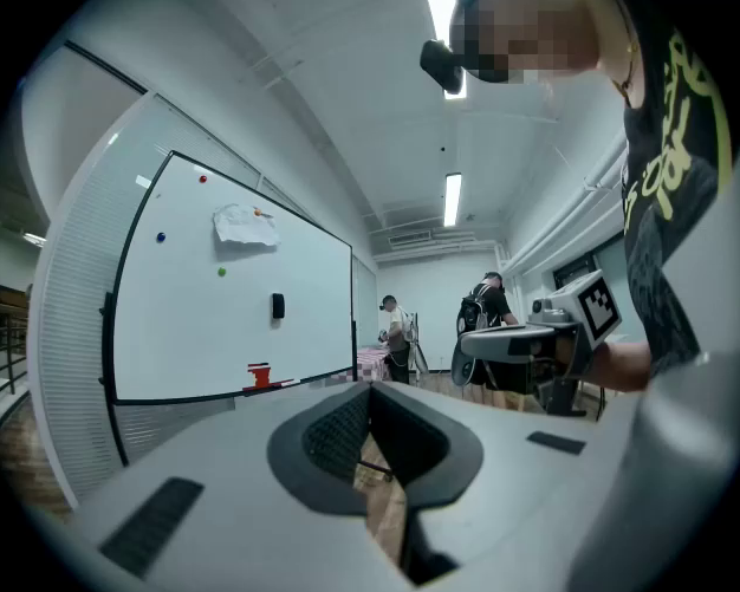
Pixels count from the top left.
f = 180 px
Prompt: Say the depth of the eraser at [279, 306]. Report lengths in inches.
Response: 28.2 inches.

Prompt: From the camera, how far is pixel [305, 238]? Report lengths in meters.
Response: 0.957 meters.

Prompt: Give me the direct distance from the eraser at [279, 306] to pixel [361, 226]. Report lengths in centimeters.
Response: 386.1 centimeters.

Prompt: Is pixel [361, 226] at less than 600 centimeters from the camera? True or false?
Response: True.

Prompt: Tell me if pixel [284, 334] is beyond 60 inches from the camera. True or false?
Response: False.

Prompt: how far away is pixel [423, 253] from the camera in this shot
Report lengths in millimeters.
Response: 4514 millimeters.

